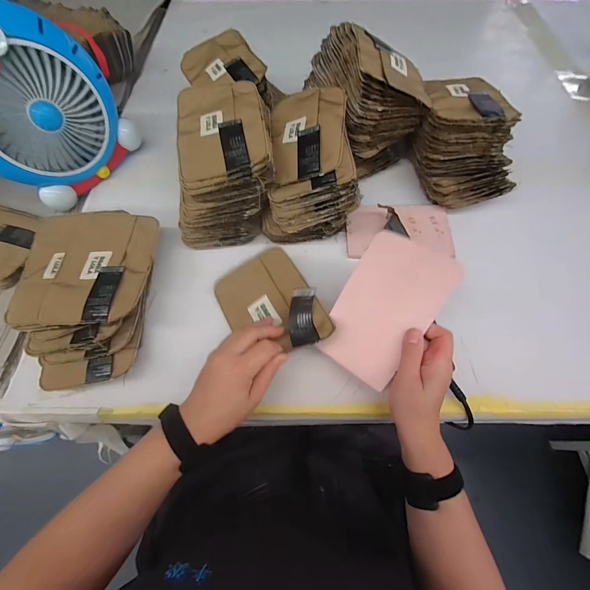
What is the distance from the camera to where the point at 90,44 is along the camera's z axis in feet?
2.040

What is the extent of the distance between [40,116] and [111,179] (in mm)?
144

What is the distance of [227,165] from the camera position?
1.340 feet

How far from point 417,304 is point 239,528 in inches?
14.26

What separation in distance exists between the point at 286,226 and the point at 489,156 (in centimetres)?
36.1

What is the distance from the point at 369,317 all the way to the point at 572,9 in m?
1.396

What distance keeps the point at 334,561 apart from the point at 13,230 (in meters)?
0.719

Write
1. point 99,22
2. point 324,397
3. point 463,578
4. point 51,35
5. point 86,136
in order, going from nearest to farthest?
point 463,578, point 324,397, point 51,35, point 86,136, point 99,22

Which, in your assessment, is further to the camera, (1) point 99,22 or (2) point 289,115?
(1) point 99,22

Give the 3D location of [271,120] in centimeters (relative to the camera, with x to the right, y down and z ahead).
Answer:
(-3.9, -28.9, 48.7)

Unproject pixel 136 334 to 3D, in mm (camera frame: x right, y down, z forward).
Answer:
(-224, 56, 414)

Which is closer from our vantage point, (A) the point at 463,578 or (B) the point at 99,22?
(A) the point at 463,578

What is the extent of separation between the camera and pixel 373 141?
508mm

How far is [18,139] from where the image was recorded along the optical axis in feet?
1.552

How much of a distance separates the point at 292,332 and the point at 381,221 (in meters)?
0.269

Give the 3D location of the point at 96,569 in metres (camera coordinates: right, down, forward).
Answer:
(-0.176, 0.244, 0.260)

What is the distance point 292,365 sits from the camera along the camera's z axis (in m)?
0.406

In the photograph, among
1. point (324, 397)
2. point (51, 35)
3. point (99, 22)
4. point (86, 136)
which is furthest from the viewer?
point (99, 22)

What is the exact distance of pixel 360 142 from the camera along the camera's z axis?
49.9cm

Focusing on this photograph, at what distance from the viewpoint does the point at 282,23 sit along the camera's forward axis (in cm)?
89.3

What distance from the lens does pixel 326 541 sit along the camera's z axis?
35.6cm

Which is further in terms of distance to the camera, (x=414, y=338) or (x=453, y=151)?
(x=453, y=151)

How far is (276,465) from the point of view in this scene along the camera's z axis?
446mm
